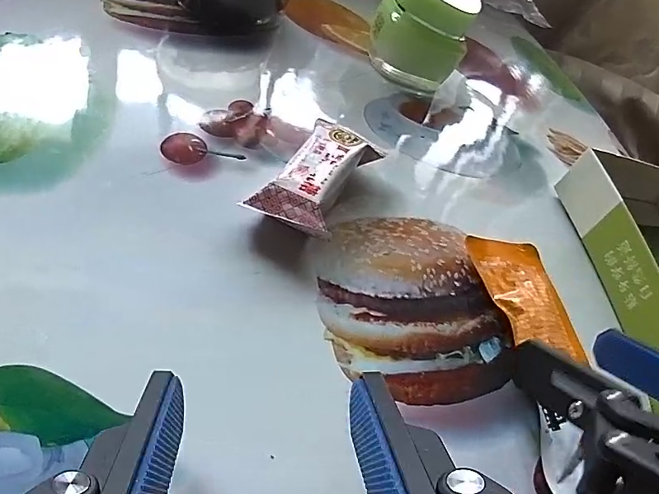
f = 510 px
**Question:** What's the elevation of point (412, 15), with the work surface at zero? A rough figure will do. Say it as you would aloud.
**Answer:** Four centimetres

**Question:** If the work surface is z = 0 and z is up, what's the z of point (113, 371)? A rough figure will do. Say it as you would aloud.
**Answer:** Zero centimetres

